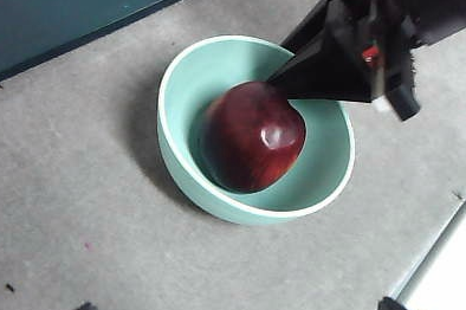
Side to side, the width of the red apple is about 0.065 m.
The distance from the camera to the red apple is 0.305 m.
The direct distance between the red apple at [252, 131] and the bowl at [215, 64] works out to 0.064 m.
